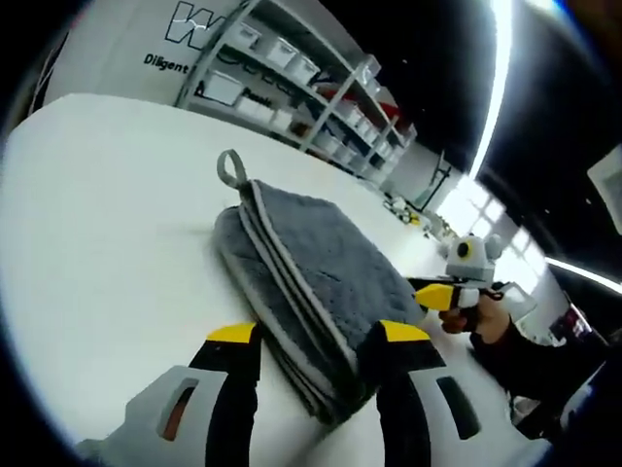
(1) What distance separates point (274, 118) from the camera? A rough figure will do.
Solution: roughly 2.1 m
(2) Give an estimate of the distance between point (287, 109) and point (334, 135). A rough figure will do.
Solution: roughly 1.5 m
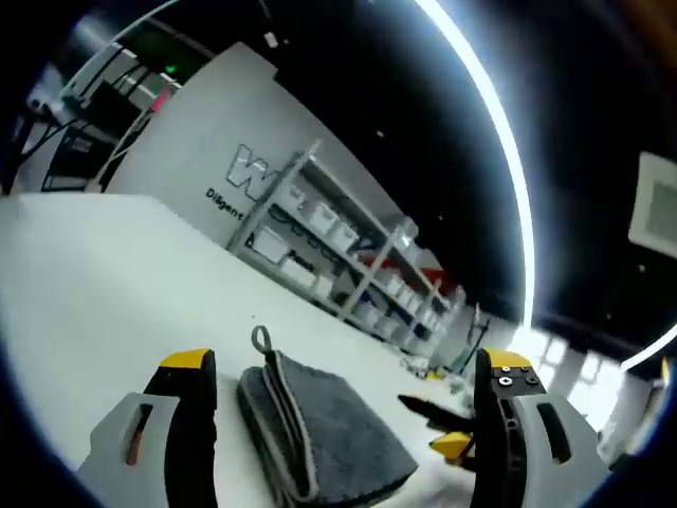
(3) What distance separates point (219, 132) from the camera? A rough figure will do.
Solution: roughly 2.0 m
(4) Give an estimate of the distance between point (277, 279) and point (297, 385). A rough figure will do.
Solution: roughly 2.7 m
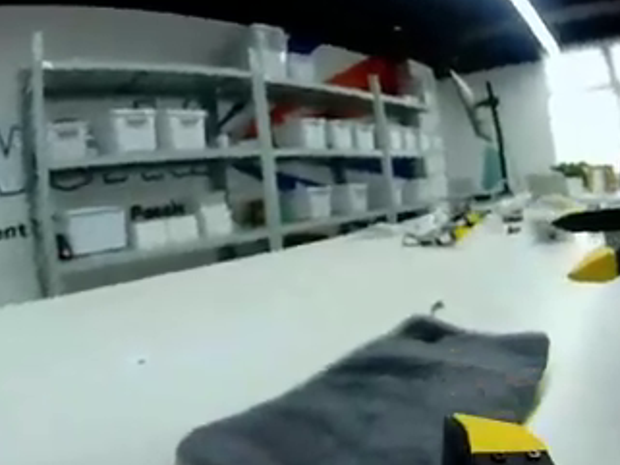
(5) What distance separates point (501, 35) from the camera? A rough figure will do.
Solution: roughly 4.6 m
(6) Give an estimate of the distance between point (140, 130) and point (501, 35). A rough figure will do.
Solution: roughly 4.8 m
